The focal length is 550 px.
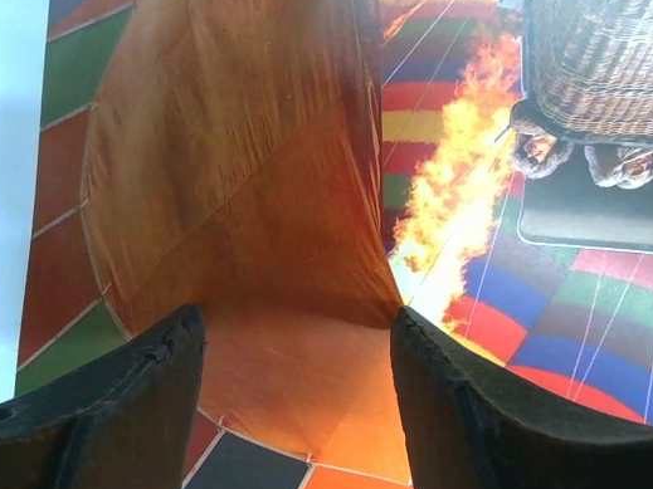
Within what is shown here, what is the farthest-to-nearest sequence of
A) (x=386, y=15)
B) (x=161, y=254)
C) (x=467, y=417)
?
1. (x=161, y=254)
2. (x=386, y=15)
3. (x=467, y=417)

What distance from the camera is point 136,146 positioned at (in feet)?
0.413

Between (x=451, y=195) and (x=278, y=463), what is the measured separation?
10.7 cm

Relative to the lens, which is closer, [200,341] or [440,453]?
[440,453]

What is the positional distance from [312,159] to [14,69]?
0.226 ft

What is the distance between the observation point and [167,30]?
4.52 inches

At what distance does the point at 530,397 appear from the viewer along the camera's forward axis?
0.085m

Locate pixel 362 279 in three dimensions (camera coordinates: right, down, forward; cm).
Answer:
(1.0, 1.0, 14.8)

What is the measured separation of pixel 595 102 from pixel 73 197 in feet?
0.413

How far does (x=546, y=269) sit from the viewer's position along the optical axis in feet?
0.484

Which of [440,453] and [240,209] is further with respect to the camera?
[240,209]

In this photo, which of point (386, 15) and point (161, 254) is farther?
point (161, 254)

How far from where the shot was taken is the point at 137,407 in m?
0.090

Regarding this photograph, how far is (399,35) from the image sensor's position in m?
0.120

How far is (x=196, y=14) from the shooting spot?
114mm

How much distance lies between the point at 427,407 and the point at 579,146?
7.4 centimetres

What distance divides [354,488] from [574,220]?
0.116 m

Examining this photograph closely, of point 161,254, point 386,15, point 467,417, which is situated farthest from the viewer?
point 161,254

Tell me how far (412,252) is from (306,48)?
0.058m

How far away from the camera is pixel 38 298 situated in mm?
142

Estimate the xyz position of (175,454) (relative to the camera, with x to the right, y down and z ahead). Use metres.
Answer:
(-0.033, 0.046, 0.116)

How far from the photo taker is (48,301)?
5.62 inches

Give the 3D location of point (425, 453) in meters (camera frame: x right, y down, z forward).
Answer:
(0.019, 0.041, 0.107)
